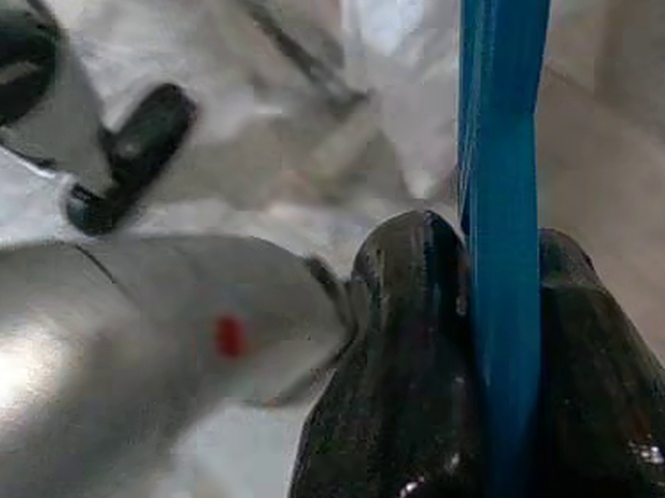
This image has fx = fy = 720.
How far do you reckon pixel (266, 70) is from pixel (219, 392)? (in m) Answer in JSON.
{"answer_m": 0.595}

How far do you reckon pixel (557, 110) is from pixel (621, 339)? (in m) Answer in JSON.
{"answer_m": 0.741}

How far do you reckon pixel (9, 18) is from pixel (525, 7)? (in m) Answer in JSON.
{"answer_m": 0.458}

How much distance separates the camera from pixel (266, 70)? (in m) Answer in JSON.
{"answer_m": 0.808}

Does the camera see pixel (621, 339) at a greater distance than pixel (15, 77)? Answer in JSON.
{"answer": false}

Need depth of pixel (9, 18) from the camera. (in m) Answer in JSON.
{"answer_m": 0.455}

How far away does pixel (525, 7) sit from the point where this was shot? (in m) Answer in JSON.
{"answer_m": 0.063}

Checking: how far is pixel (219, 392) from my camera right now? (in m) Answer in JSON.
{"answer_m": 0.269}

